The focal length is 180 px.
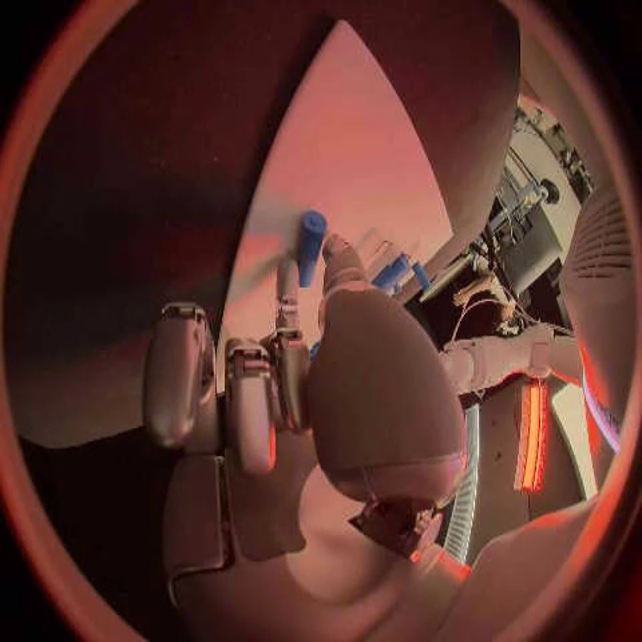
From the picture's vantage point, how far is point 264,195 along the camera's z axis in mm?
78

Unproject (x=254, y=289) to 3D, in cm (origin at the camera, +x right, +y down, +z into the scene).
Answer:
(-4.7, -1.9, 13.1)

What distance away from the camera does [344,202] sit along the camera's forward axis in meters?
0.106

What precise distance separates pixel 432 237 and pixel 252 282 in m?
0.264

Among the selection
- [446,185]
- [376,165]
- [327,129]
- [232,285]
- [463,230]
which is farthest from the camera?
[463,230]

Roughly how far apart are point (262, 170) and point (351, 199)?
61 mm

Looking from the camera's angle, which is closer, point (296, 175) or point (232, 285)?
point (296, 175)

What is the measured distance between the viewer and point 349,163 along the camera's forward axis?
0.084 metres

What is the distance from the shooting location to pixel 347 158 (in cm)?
8.1

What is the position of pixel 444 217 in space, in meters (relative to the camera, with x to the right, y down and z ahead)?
(0.179, -0.115, 0.197)

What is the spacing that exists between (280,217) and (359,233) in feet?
0.243

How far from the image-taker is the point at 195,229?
0.244 feet

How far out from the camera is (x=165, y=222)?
6.2 cm

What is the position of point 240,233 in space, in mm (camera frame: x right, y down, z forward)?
(-43, -39, 92)

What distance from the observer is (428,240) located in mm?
230

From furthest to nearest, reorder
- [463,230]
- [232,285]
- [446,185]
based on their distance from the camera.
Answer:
1. [463,230]
2. [446,185]
3. [232,285]

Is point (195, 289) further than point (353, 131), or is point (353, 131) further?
point (195, 289)

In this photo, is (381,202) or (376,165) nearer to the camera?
(376,165)

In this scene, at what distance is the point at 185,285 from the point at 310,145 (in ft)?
0.318

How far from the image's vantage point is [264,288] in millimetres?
136

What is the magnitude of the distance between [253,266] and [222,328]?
6.5 cm

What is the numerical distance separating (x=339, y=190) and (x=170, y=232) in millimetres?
94

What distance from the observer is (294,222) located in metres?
0.101
